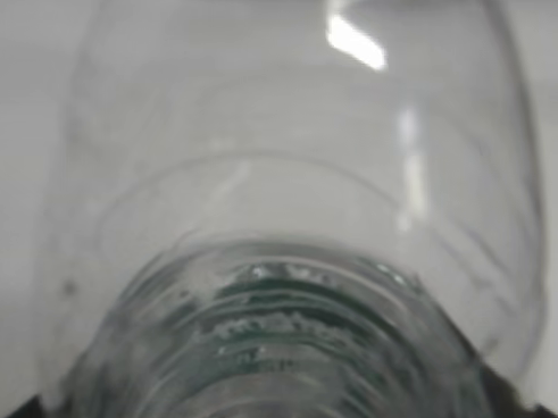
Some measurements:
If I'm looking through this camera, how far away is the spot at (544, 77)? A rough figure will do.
35 cm
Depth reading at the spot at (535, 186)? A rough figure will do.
26 cm
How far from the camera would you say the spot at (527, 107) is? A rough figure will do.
32 cm
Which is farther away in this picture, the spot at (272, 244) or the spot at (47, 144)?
the spot at (47, 144)
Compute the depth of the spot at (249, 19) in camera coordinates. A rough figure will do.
41 cm
